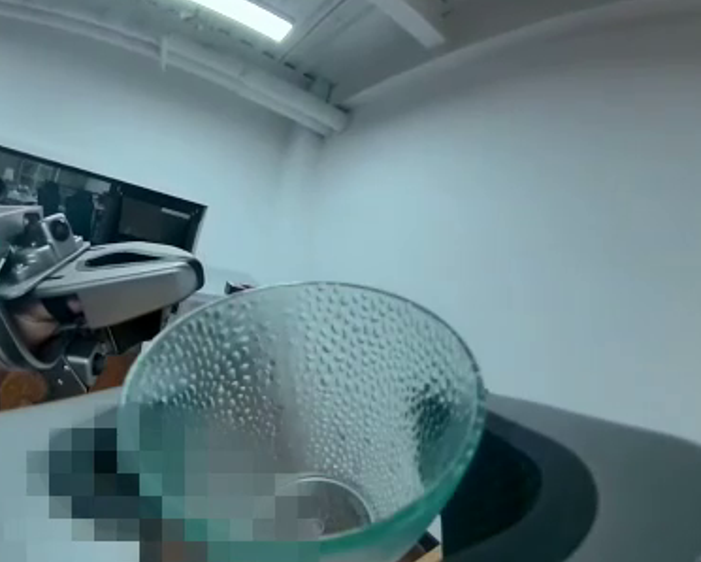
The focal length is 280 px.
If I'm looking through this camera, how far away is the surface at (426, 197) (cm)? 146.4 cm
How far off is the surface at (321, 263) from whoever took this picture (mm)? 2133 mm
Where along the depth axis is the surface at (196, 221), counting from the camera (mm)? 2368 mm
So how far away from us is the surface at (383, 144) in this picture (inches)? 69.3 in
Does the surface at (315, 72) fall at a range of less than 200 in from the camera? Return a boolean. true
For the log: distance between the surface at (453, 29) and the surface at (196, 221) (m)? 2.494 m
